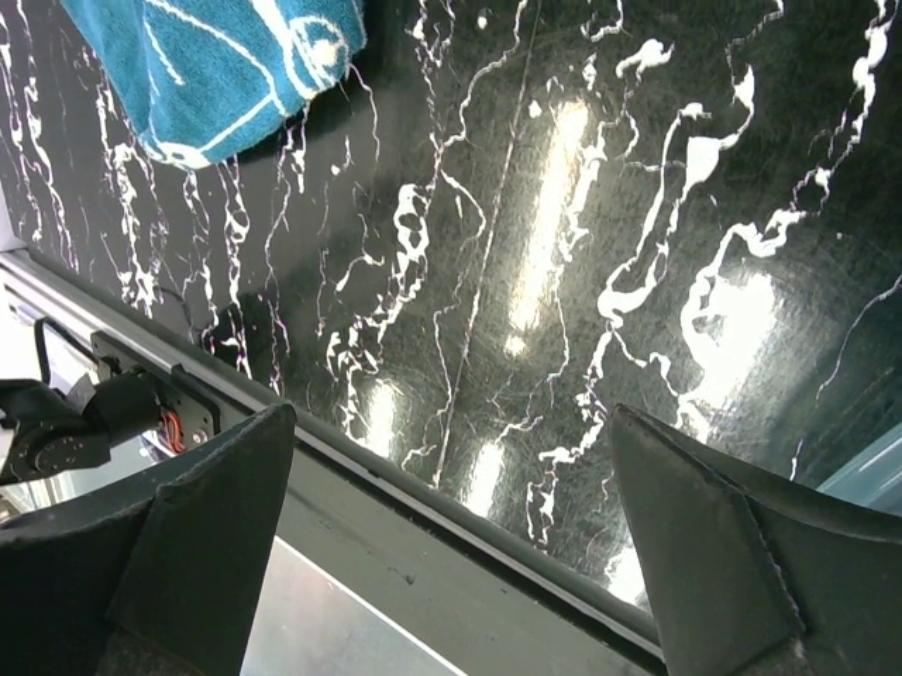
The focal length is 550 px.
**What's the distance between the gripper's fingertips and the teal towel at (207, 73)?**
10.2 in.

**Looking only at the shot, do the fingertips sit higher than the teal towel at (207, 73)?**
No.

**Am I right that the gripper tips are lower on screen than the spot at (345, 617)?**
No.

